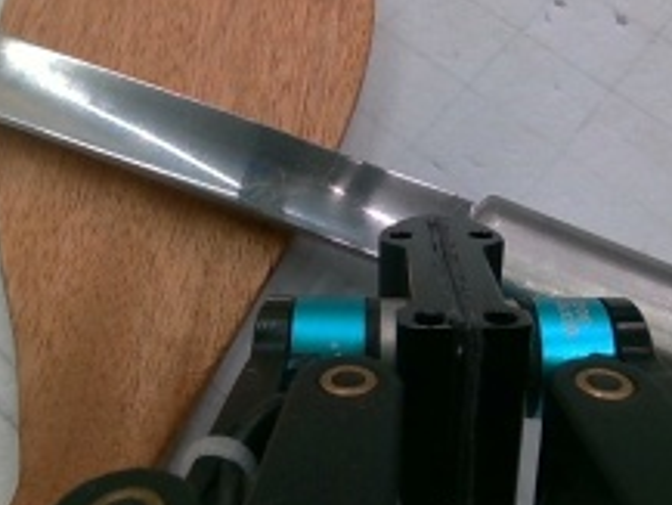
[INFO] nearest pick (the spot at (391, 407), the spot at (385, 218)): The spot at (391, 407).
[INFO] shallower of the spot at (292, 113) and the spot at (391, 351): The spot at (391, 351).
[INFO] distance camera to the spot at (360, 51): 5.3in.
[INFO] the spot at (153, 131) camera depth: 4.8in.
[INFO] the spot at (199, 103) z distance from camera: 4.8in.
